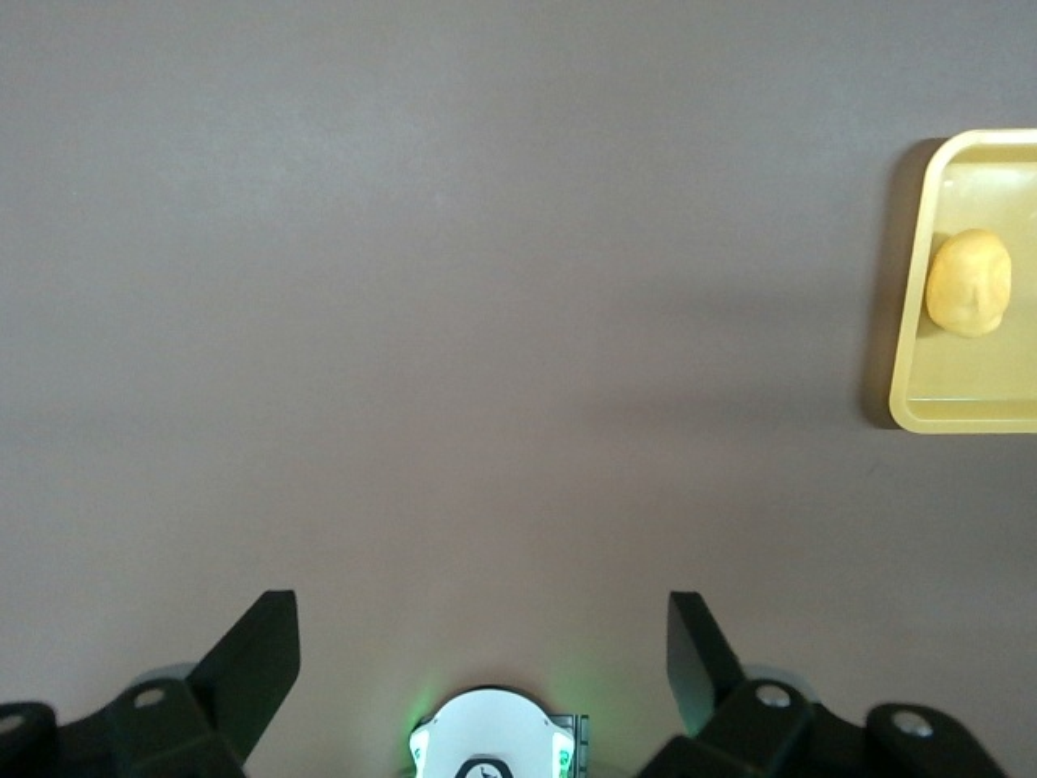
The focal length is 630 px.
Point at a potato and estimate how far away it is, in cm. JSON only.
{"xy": [969, 282], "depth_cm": 53.2}
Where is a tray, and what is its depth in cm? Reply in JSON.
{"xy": [908, 389], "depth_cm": 58.1}
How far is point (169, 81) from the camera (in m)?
0.545
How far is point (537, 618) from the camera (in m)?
0.678
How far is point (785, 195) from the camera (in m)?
0.550
